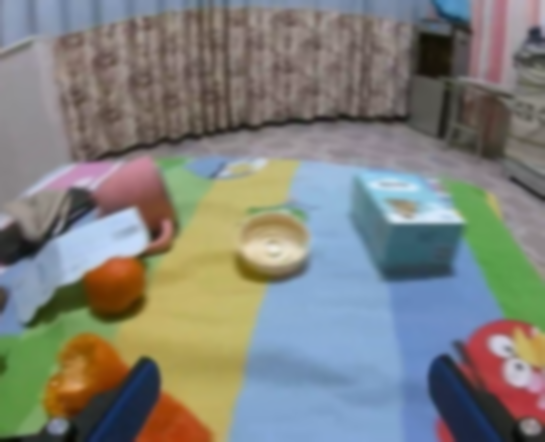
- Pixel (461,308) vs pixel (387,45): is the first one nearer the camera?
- Yes.
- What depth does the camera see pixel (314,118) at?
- 2755 millimetres.
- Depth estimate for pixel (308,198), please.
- 369 millimetres.
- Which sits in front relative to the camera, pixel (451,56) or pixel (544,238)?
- Pixel (544,238).
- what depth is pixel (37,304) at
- 209 millimetres.
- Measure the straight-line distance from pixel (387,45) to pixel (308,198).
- 2694 millimetres.
